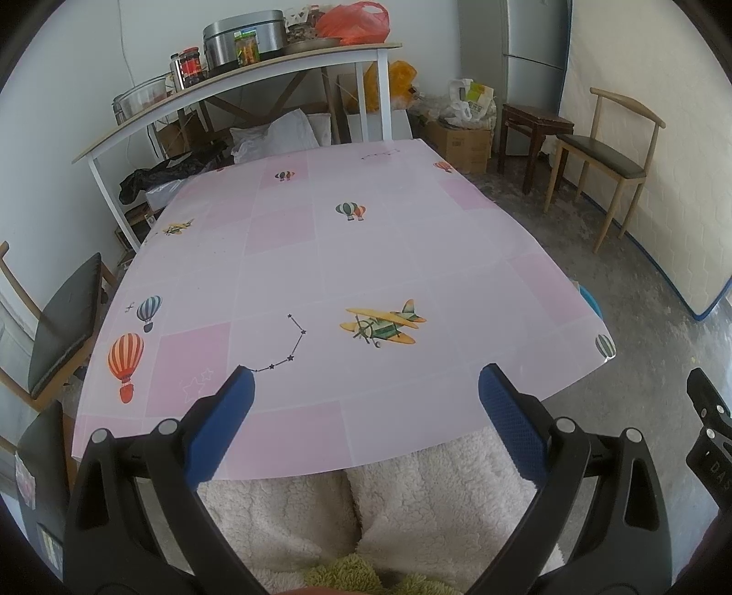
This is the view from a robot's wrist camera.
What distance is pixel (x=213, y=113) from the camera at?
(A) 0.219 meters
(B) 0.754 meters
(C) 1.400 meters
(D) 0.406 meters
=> C
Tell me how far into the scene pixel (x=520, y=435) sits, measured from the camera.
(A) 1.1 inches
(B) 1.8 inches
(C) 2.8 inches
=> C
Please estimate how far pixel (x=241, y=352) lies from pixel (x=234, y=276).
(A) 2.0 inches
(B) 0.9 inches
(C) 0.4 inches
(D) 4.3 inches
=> D
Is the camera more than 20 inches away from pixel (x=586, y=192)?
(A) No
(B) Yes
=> B
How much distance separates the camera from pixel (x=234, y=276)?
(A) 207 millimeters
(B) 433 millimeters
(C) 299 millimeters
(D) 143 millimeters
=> C
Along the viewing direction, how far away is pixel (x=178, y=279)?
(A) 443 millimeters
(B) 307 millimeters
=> B
